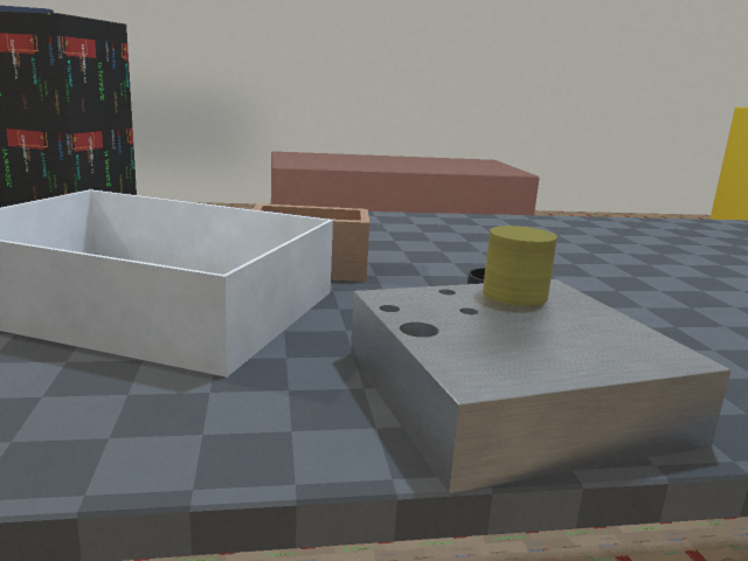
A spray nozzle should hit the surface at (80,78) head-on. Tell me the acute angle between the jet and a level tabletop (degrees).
0
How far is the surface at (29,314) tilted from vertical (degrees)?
0
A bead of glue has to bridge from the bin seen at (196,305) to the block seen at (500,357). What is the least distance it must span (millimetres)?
67
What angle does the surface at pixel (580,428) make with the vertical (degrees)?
0
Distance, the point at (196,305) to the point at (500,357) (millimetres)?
206
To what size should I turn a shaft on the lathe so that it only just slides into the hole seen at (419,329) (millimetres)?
26
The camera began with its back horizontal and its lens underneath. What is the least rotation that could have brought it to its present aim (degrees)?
72
